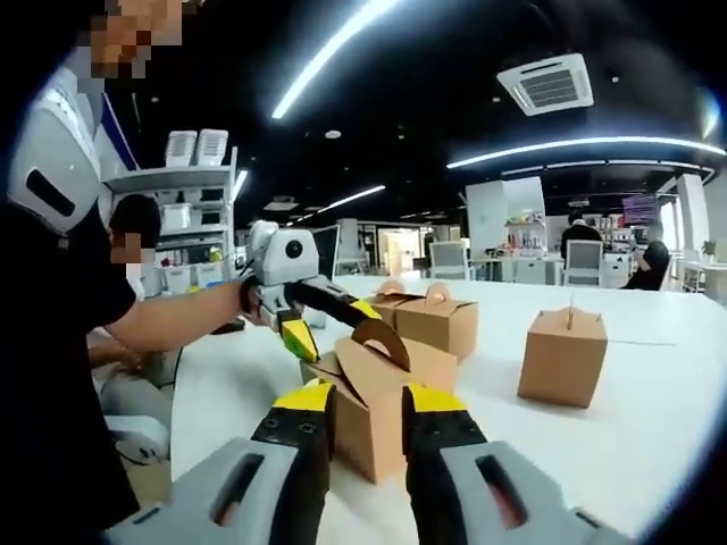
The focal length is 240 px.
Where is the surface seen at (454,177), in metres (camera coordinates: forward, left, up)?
(4.542, -1.816, 2.033)

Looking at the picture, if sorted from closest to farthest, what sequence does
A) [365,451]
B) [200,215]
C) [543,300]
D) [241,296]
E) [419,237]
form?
[365,451]
[241,296]
[543,300]
[200,215]
[419,237]

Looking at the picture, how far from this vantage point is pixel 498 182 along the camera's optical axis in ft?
13.68

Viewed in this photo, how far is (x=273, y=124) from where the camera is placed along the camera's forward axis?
2512 mm

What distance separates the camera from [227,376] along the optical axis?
300mm

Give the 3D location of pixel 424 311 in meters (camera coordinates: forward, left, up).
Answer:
(0.328, -0.078, -0.053)

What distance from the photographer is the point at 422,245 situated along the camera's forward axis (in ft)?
16.82

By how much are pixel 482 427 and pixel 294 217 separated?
5.83 meters

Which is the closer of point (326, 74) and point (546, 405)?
point (546, 405)

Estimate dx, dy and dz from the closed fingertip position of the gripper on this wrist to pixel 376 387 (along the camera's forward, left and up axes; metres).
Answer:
(0.012, 0.006, -0.017)

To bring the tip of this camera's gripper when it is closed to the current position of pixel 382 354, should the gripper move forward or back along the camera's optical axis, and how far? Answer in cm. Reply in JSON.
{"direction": "forward", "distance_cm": 5.5}

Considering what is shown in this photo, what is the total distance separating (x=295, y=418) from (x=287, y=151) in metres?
4.05

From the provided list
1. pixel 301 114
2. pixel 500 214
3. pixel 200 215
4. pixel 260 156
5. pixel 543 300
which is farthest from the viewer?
pixel 500 214

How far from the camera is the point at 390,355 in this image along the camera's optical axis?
0.586 feet

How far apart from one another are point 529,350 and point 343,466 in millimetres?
215

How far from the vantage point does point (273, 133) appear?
273.7 centimetres

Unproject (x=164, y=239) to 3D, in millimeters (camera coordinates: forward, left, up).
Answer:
(1671, 1984, 339)

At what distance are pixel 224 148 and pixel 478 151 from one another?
365.4cm

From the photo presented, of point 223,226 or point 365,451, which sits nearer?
point 365,451

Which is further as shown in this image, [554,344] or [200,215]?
[200,215]

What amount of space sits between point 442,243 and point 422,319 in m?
2.64

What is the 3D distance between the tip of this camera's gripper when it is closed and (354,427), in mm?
53

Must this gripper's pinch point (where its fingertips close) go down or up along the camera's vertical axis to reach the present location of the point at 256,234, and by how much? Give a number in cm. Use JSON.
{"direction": "up", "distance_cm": 10.4}

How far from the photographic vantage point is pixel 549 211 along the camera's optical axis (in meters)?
4.33

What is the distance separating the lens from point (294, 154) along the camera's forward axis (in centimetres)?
349.6

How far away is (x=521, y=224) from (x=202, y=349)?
417.2cm

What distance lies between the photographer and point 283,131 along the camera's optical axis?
2728 millimetres
